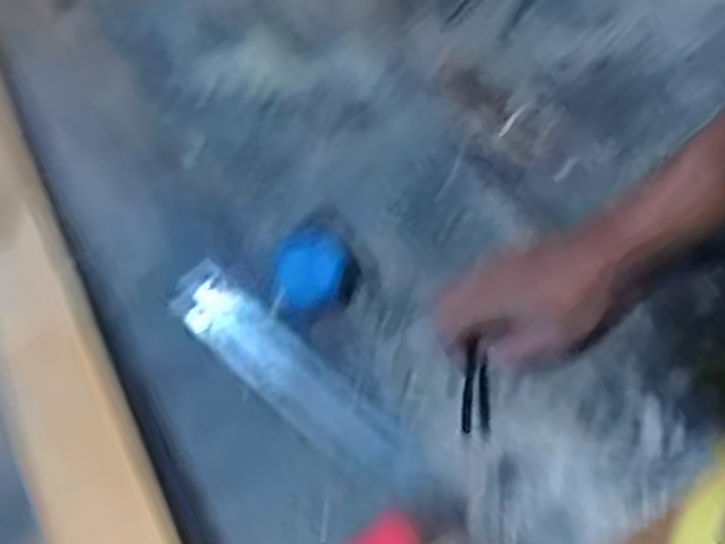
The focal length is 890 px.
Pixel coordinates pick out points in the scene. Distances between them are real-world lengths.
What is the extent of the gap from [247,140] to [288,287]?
199mm

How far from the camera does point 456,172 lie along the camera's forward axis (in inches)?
32.41

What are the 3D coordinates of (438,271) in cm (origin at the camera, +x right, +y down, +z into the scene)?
(6.4, -0.1, 75.1)

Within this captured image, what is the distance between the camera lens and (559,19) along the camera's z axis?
0.932 meters

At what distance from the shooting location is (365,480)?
0.632 metres

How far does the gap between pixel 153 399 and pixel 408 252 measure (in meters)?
0.249

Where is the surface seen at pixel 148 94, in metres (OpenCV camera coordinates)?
(-0.211, -0.174, 0.861)

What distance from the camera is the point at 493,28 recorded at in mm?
931

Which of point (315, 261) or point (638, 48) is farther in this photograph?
point (638, 48)

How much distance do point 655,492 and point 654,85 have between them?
0.418m

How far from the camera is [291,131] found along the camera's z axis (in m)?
0.869

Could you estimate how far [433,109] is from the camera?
2.858 ft

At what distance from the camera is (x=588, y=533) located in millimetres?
617

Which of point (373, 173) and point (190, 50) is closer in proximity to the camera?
point (373, 173)

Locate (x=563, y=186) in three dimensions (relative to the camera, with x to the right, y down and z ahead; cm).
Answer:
(17.9, -7.6, 80.0)

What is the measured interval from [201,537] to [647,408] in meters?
0.340

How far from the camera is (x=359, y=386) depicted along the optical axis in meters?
0.684

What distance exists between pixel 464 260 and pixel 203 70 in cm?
34.8

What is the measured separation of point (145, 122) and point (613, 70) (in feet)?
1.514

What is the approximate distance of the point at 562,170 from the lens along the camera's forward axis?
814 millimetres

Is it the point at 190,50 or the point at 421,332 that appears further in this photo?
the point at 190,50

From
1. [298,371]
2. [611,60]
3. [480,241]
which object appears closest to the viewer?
[298,371]

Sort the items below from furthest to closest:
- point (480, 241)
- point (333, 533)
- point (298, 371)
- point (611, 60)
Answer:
1. point (611, 60)
2. point (480, 241)
3. point (298, 371)
4. point (333, 533)
